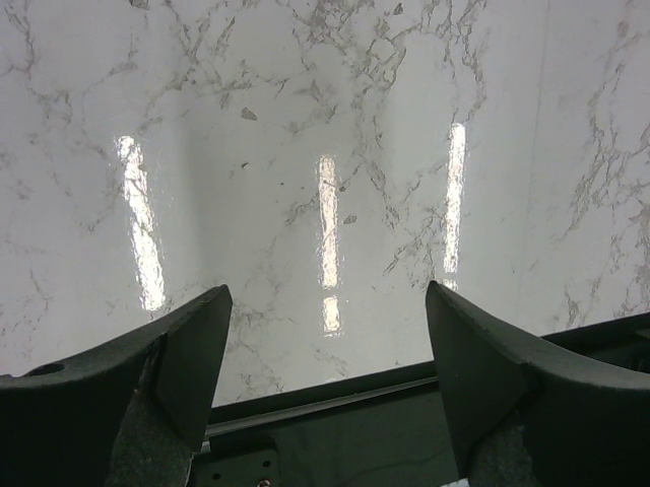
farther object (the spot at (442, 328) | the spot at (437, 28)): spot at (437, 28)
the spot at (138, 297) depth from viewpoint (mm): 270
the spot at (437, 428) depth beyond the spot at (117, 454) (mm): 309
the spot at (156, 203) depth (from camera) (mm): 258
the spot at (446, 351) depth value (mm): 124
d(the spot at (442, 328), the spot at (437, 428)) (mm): 301
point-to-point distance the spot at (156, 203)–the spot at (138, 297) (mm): 67
